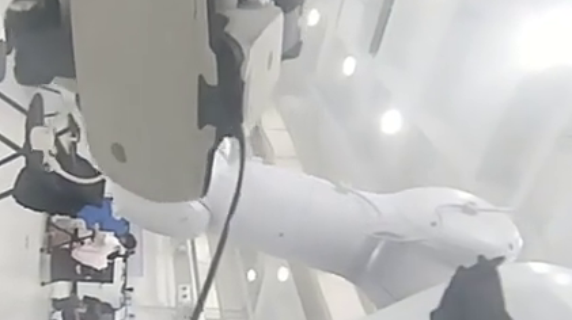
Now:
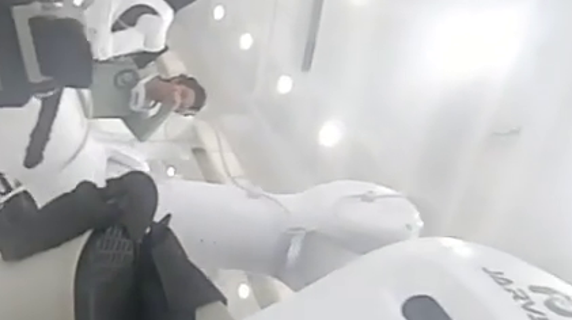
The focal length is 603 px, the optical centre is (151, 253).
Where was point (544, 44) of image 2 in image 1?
out of view
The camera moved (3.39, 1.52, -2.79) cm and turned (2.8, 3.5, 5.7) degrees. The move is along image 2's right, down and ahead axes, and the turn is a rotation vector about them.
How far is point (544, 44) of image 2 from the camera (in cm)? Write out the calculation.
In image 1: out of view, so can't triangulate
Estimated depth ≈ 372.0 cm
